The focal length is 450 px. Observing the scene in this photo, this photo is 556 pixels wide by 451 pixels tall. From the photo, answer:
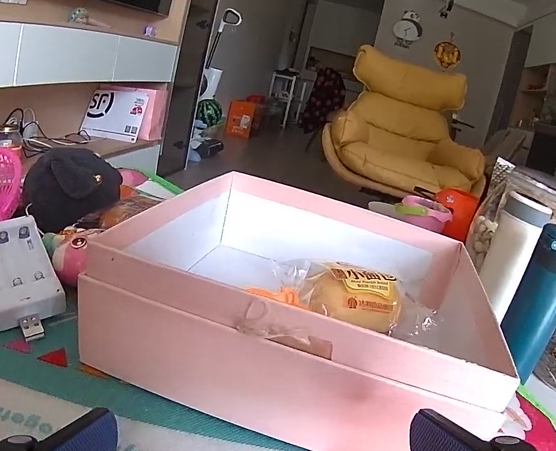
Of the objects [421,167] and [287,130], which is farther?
[287,130]

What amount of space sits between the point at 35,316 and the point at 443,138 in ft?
7.865

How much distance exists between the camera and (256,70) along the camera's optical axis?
4.723 metres

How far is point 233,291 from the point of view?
17.6cm

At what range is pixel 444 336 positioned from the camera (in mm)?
287

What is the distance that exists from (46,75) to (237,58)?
9.714ft

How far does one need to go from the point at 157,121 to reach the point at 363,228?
201.4 cm

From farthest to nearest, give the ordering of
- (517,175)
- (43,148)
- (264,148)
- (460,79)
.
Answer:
1. (264,148)
2. (460,79)
3. (43,148)
4. (517,175)

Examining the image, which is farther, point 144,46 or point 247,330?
point 144,46

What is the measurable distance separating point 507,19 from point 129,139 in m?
4.865

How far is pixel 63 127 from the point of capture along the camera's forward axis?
1905 mm

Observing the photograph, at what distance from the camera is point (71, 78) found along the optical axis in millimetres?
1422

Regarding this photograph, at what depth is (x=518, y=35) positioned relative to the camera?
455.8 centimetres

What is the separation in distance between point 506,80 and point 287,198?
18.155ft

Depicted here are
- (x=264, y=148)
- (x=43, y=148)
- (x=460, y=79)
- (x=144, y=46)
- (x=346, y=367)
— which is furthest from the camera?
(x=264, y=148)

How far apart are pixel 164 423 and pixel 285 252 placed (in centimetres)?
20.6

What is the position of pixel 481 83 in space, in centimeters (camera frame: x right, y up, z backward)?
(249.1, 185.7, -501.8)

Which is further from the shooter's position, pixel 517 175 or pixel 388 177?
pixel 388 177

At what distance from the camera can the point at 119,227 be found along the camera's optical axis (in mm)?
210

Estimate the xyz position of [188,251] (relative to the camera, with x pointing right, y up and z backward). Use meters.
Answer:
(-0.064, -0.018, -0.315)

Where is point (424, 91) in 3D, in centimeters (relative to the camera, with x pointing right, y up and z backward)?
(80.3, 76.9, -233.9)

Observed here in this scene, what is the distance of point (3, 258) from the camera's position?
0.232 meters

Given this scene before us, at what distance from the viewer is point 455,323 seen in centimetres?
27.8
